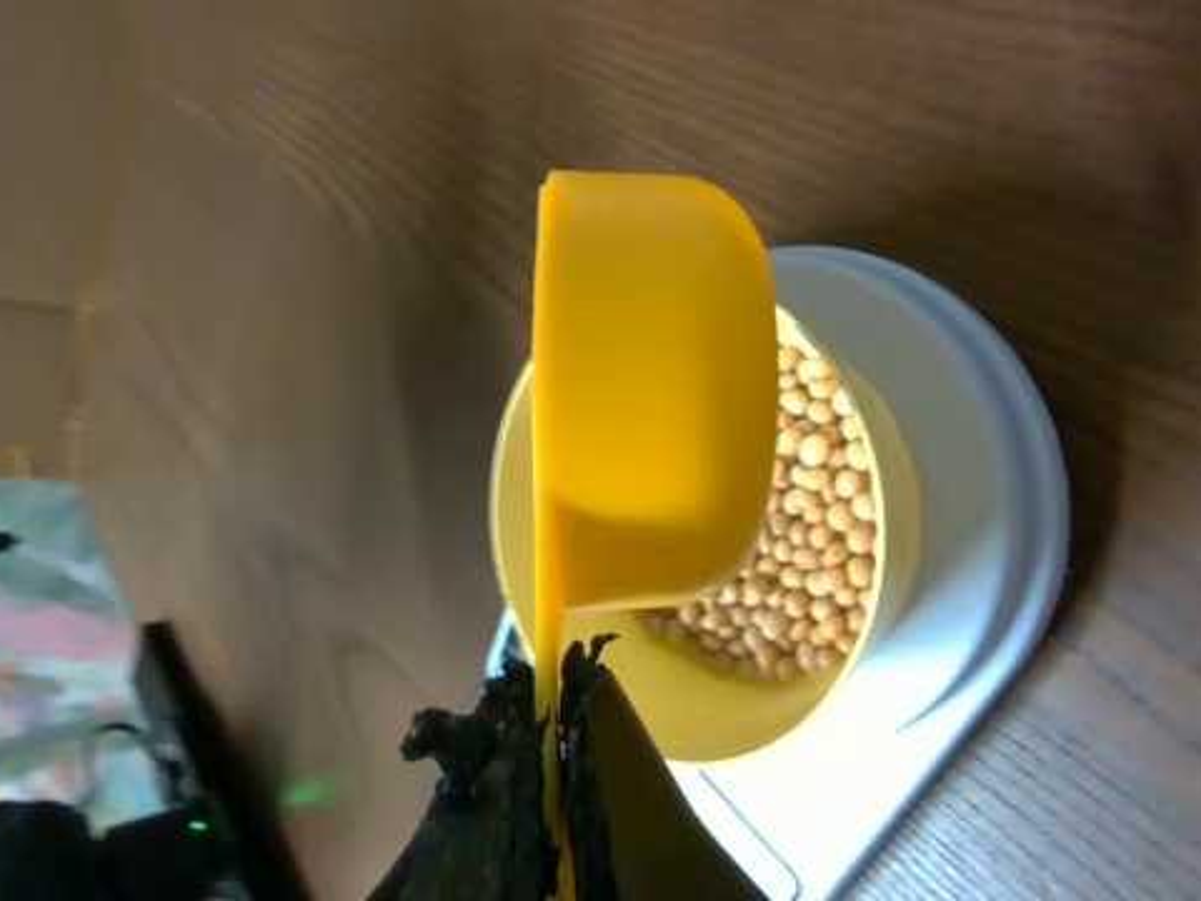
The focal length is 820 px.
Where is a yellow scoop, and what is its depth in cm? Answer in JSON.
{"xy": [654, 289], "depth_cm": 10.0}
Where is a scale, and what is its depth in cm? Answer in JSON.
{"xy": [799, 824], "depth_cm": 23.3}
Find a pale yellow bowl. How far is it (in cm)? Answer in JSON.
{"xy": [716, 717], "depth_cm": 20.4}
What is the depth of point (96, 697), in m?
1.14
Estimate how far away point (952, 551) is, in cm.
18.7
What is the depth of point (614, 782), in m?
0.07
